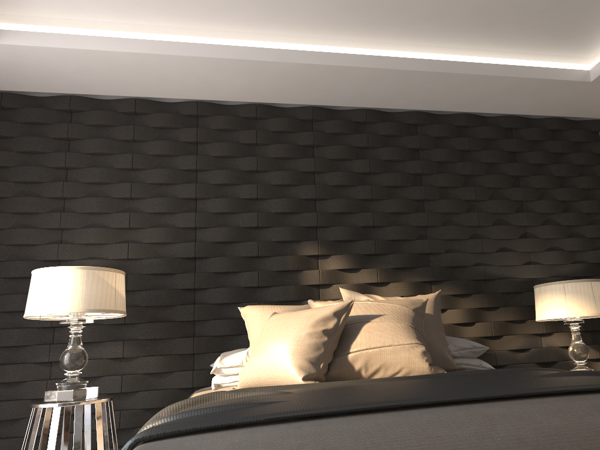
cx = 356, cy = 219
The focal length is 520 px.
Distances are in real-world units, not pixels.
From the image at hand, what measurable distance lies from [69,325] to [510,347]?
285 centimetres

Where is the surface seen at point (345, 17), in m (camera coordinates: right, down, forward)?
(-0.07, -1.20, 3.07)

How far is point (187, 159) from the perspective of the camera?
3.45 m

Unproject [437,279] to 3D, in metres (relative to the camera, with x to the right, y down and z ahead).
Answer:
(0.56, 0.42, 3.61)

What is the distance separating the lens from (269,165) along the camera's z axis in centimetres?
357

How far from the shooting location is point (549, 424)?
1.36 m

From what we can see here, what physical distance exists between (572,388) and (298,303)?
209 centimetres

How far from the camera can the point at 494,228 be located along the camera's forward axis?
3.82 m

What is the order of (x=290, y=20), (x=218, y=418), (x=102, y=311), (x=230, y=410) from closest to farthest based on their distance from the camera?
(x=218, y=418) → (x=230, y=410) → (x=102, y=311) → (x=290, y=20)

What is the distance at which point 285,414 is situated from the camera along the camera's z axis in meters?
1.40

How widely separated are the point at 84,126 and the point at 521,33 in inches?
114

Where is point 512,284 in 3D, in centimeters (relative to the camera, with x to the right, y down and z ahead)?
(113, 47, 372)

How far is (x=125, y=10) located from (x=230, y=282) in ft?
5.61

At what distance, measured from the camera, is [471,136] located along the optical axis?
4002 millimetres

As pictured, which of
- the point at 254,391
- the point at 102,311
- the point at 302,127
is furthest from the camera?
the point at 302,127

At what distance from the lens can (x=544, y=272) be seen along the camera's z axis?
3.81m

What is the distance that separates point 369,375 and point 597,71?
8.78 ft

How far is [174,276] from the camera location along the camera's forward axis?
10.7 ft

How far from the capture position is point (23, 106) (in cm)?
332

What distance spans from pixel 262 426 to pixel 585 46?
3.31 meters

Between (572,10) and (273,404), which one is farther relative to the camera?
(572,10)

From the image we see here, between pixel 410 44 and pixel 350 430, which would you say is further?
pixel 410 44

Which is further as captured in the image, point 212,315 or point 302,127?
point 302,127
